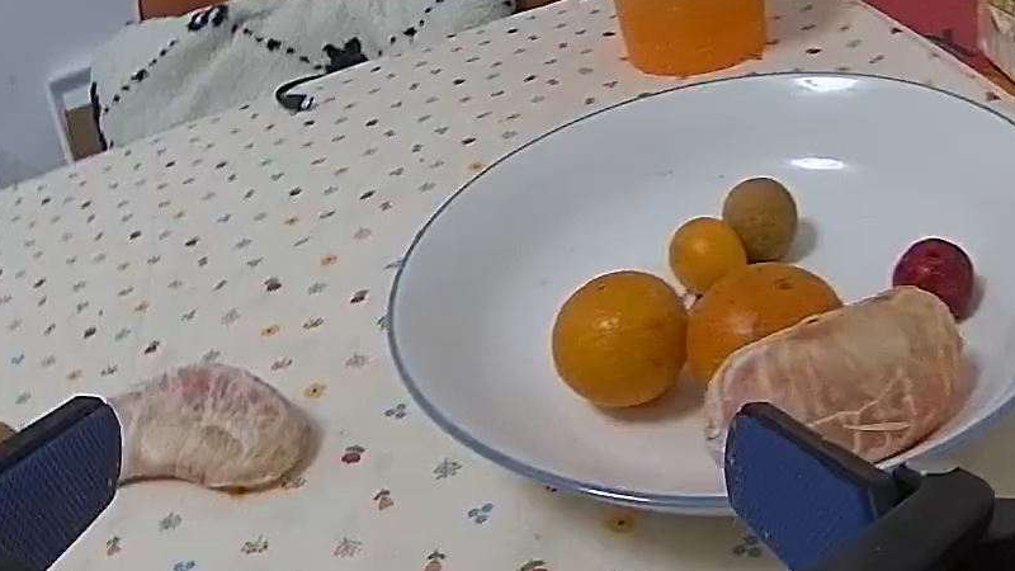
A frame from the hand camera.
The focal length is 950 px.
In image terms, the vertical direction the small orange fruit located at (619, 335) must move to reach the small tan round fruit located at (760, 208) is up.
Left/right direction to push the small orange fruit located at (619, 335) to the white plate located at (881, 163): right.
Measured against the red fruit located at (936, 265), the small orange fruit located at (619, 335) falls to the left in the image.
